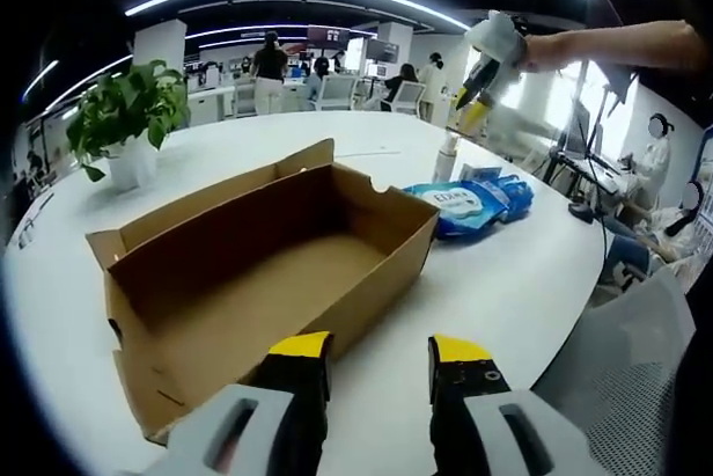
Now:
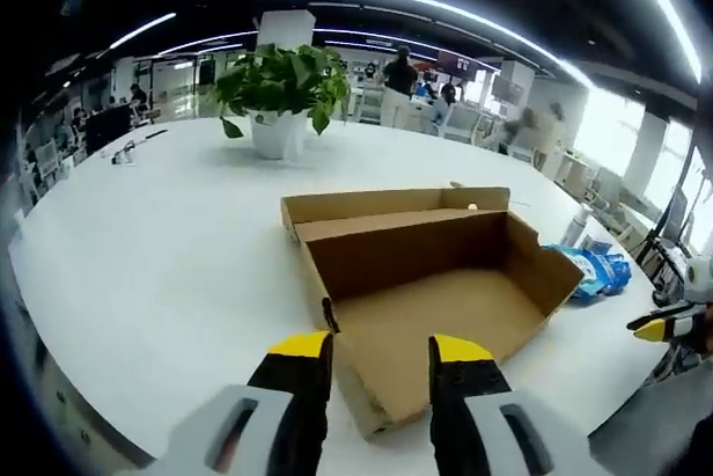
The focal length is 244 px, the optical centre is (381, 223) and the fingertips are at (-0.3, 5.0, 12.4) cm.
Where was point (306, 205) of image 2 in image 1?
[140, 229]
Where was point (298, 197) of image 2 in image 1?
[131, 224]
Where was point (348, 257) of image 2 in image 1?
[159, 268]
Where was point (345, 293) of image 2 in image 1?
[176, 306]
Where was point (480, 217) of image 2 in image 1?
[298, 177]
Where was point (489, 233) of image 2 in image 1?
[316, 194]
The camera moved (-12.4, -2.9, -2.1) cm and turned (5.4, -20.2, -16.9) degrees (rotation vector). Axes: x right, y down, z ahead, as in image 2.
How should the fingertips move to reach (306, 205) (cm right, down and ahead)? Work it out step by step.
Match in image 1: (140, 229)
Lens distortion: too large to triangulate
Depth ≈ 34.8 cm
Right of the camera ≈ -11.1 cm
Down from the camera ≈ -2.6 cm
From the fingertips = (right, down, depth) - fingertips = (-11.1, -2.6, 34.8) - (-0.3, 5.0, 12.4) = (-10.8, -7.6, 22.4) cm
Is that point where the fingertips would close? no
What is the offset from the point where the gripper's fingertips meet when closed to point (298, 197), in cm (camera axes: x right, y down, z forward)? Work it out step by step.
Match in image 1: (131, 224)
Lens distortion: too large to triangulate
Depth ≈ 33.8 cm
Right of the camera ≈ -12.1 cm
Down from the camera ≈ -3.8 cm
From the fingertips = (right, down, depth) - fingertips = (-12.1, -3.8, 33.8) - (-0.3, 5.0, 12.4) = (-11.8, -8.8, 21.4) cm
Is that point where the fingertips would close? no
